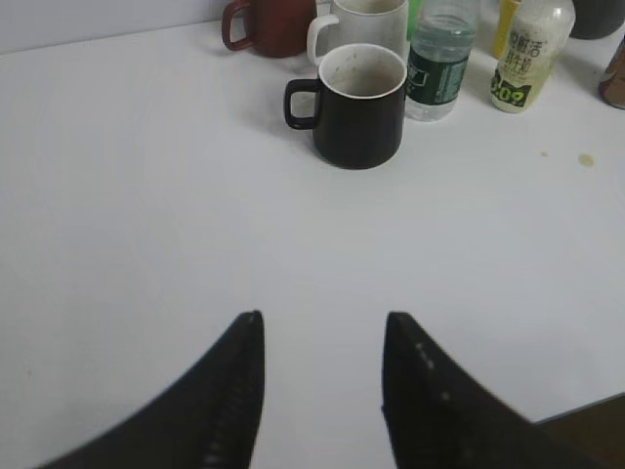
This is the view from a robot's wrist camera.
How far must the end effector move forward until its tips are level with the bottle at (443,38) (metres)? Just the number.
0.377
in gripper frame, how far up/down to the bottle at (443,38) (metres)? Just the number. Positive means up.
0.067
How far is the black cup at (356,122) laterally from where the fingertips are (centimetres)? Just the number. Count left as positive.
-3.5
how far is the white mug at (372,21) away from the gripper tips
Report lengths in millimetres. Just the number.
449
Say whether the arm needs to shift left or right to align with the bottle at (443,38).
right
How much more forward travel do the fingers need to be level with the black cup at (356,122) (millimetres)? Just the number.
334
